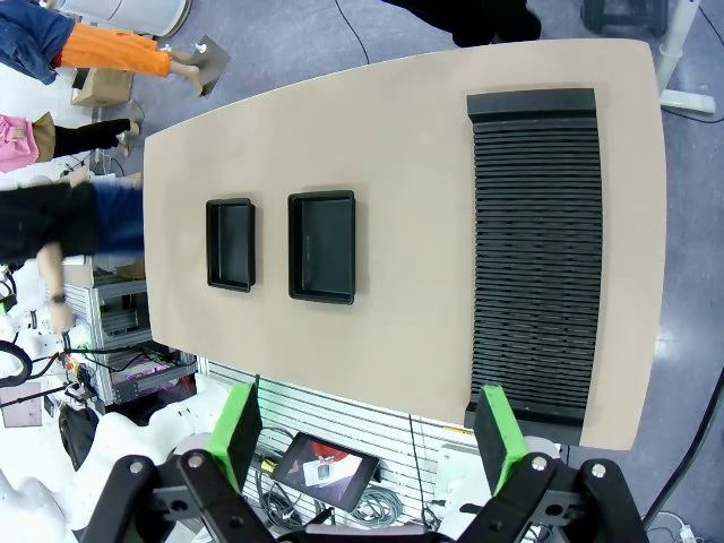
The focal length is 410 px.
The photo places the point at column 341, row 175 at a depth of 68.3 cm.
The distance between the camera and the point at column 397, row 302 comes out to 65.9 cm.
The distance from the camera to the point at column 223, row 312 is 89.3 cm.
Relative to the point at column 634, row 70, the point at column 234, row 205 is further back by 39.7 cm.
Measured point to point, the point at column 223, row 312 and the point at column 341, row 175 are 43.3 cm apart.
The point at column 593, row 379 has a depth from the camera of 50.3 cm.
The distance between the camera and the point at column 175, row 187 comes out to 94.0 cm.
